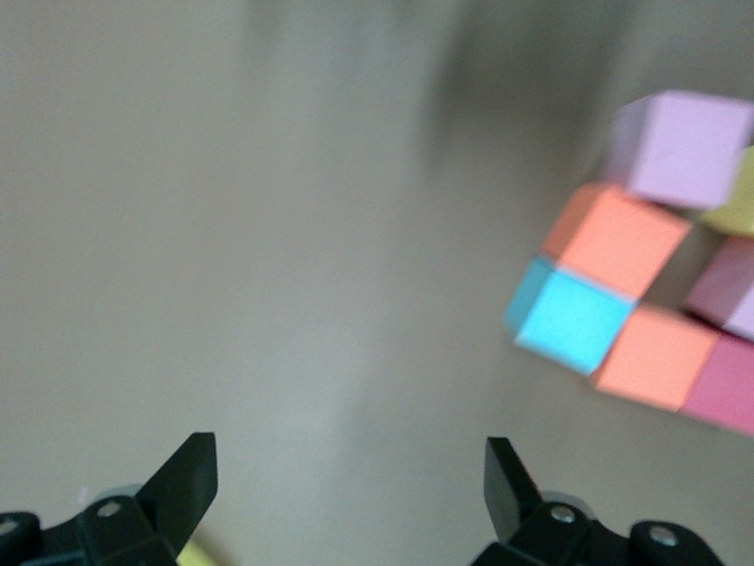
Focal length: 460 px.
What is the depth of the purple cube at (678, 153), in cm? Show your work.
Actual size ≈ 6.8 cm
Opposite edges: (670, 205), (689, 92)
Size in pixels = sqrt((689 - 670)^2 + (205 - 92)^2) = 115 px
Depth = focal length * actual size / size in pixels = 460 * 6.8 / 115 = 27.2 cm
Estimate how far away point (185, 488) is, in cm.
12.7
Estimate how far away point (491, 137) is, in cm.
35.1
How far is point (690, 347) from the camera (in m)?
0.32
